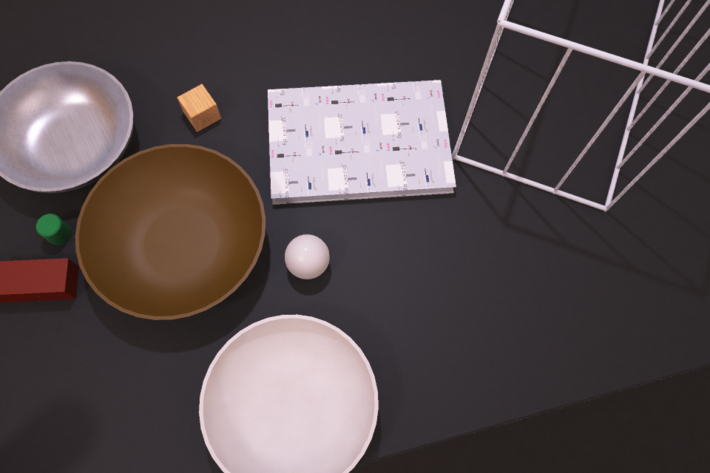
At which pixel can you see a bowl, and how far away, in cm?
[288,399], 53.7 cm

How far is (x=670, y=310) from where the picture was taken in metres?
0.573

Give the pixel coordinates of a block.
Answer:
(199,107)

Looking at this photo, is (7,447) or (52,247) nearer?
(7,447)

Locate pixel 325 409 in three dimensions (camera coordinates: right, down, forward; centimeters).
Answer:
(-2.5, 14.6, 53.5)

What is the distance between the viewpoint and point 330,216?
600 millimetres

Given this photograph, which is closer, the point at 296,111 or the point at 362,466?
the point at 296,111

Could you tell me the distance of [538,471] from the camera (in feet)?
3.869

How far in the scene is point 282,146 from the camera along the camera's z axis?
609mm

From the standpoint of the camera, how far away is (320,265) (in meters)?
0.551

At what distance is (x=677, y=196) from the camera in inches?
24.12

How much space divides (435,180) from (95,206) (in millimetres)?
310

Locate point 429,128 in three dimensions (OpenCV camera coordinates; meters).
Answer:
(0.072, -0.105, 0.618)

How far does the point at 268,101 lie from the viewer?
0.626 m

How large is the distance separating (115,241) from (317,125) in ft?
0.712

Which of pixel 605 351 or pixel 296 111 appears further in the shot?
pixel 296 111

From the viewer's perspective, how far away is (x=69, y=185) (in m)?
0.592

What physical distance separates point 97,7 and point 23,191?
0.720 feet

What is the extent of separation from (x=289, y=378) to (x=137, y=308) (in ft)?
0.461
